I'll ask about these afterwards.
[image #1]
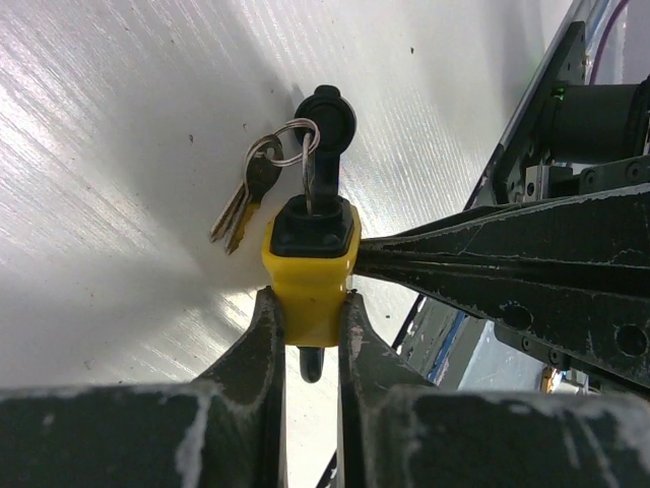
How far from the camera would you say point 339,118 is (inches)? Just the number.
5.9
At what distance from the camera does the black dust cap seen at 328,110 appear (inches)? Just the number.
6.0
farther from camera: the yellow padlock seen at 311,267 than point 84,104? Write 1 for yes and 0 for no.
1
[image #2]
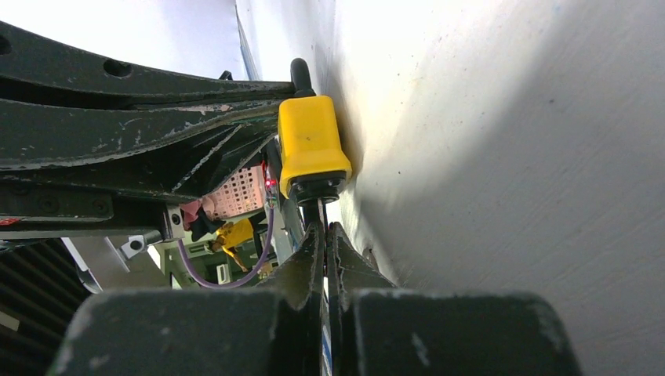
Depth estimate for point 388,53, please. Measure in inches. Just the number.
3.6
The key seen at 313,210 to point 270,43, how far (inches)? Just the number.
7.9
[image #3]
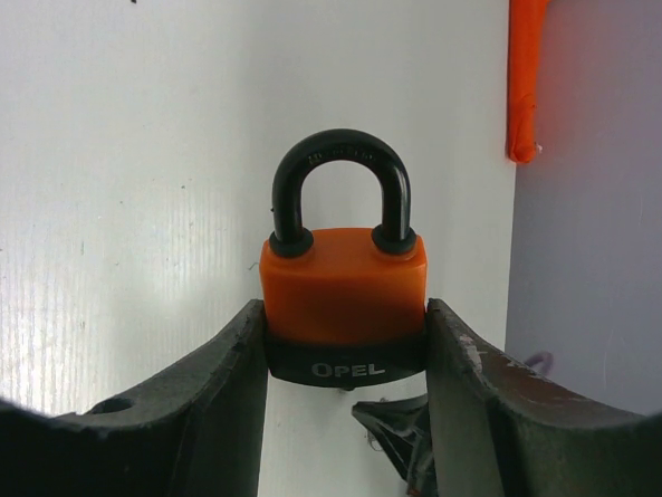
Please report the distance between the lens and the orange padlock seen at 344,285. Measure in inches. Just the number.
4.7
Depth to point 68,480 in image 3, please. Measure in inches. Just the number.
1.8
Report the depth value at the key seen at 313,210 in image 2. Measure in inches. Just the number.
5.7
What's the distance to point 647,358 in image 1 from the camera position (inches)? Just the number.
4.2
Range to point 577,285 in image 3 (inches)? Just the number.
30.0
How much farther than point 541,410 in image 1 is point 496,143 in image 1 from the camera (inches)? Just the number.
11.1
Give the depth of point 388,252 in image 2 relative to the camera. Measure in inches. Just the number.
4.7
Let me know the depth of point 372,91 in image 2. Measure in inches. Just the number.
4.2
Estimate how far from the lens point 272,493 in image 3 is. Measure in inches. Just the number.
15.7
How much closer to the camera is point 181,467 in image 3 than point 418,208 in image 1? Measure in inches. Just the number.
7.1
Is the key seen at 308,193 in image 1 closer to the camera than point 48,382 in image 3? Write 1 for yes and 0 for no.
1
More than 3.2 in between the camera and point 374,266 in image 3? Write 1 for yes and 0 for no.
1
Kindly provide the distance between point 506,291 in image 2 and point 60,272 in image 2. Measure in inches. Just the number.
168.5
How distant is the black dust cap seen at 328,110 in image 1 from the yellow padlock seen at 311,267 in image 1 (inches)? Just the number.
2.3
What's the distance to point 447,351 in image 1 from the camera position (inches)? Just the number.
12.3
